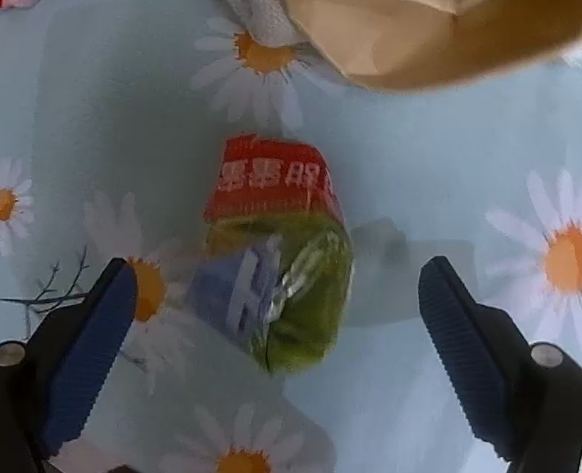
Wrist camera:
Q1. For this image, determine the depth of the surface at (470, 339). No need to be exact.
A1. Depth: 3 in.

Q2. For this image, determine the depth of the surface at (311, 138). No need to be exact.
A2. Depth: 6 in.

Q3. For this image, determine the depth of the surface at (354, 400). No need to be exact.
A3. Depth: 6 in.

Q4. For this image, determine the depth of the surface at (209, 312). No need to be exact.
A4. Depth: 5 in.

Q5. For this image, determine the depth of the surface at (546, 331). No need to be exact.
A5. Depth: 5 in.

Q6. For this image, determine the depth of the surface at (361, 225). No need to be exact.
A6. Depth: 6 in.

